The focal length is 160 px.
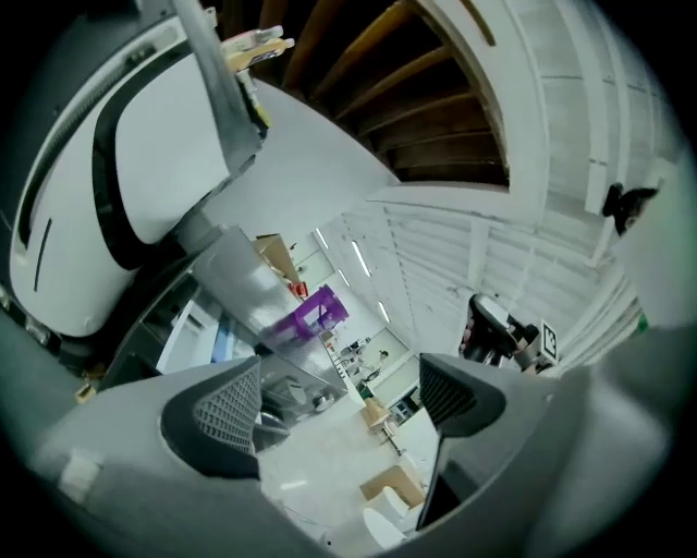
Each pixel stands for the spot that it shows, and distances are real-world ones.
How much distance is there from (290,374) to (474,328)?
0.38 metres

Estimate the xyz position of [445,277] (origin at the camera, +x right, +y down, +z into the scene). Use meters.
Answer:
(1.576, 0.001, 2.381)

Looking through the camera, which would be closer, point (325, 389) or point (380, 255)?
point (325, 389)

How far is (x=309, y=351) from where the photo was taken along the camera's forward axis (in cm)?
49.3

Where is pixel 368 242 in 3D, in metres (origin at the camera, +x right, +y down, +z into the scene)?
(0.569, -0.895, 4.149)

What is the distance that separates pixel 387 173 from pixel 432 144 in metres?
0.75

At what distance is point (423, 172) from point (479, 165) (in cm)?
67.3

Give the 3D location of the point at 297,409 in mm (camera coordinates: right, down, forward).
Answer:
(-141, 384, 394)

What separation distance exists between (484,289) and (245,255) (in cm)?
259.3

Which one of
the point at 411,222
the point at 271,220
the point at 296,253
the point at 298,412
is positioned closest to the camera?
the point at 298,412

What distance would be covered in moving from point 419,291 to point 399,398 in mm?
4326

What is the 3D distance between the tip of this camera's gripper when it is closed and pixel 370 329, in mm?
7338

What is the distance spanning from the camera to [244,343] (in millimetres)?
267

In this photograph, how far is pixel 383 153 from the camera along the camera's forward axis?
1.57 m

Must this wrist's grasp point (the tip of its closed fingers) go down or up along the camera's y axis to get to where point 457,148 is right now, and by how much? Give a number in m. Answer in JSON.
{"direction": "up", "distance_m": 1.067}

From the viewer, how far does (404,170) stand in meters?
1.76

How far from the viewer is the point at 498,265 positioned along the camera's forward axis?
1.49 meters

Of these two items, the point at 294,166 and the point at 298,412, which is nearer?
the point at 298,412

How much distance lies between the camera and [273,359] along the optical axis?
0.976ft

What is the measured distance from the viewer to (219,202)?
1.21 m

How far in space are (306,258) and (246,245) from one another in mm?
7078

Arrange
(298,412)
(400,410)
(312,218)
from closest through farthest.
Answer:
(298,412) → (312,218) → (400,410)

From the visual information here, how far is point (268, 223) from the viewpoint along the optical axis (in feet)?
5.05

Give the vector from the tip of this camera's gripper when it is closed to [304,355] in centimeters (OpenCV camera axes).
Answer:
(-12.4, 16.5, 31.4)

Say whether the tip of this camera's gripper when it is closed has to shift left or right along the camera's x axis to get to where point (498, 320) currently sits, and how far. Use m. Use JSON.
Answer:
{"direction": "right", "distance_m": 0.223}

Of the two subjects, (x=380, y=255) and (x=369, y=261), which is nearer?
(x=380, y=255)

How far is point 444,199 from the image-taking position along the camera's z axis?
1383 mm
